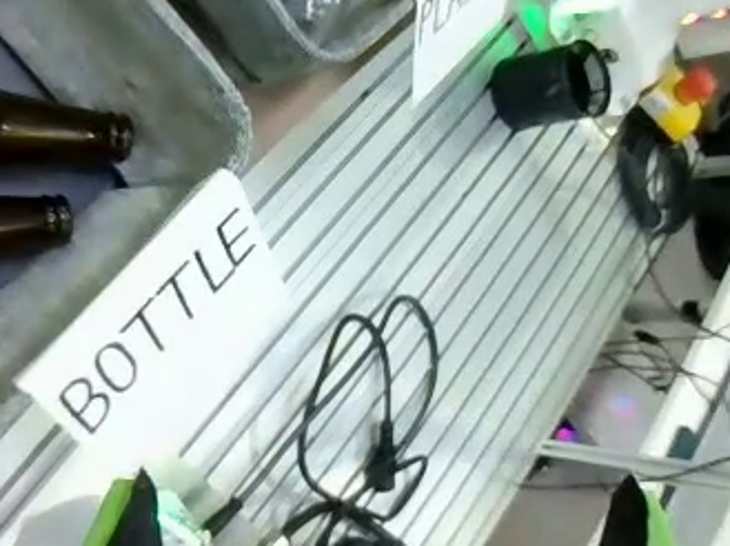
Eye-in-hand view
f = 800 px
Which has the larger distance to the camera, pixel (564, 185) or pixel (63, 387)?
pixel (564, 185)
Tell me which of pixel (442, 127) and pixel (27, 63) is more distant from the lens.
pixel (442, 127)
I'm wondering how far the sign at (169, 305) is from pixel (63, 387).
6.1 centimeters
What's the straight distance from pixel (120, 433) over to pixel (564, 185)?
68.7 centimeters
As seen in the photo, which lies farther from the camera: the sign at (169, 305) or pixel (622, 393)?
pixel (622, 393)
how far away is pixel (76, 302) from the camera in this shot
37.6 centimeters
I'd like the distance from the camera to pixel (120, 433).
34.3 centimeters
